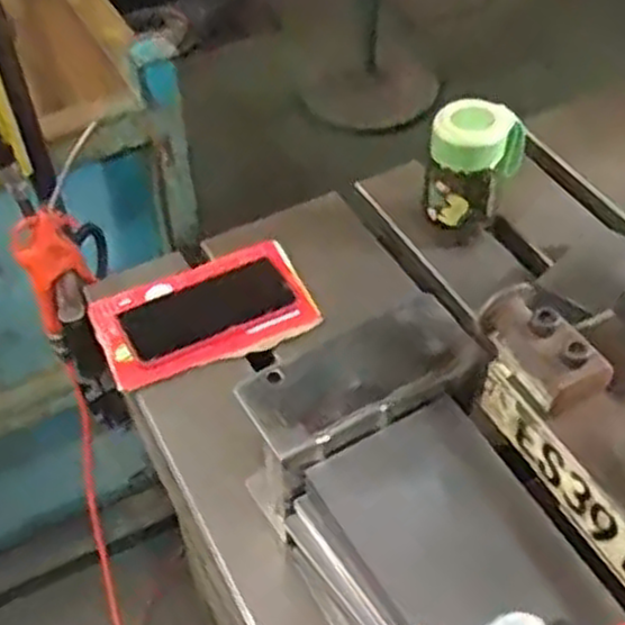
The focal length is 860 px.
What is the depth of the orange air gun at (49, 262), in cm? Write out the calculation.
Opposite edges: (15, 223), (60, 335)
True size ≈ 12.1 cm
Size in pixels = √((60 − 15)² + (335 − 223)²) = 121 px
Depth = focal length × true size ÷ size in pixels = 860 × 12.1 ÷ 121 = 86.0 cm
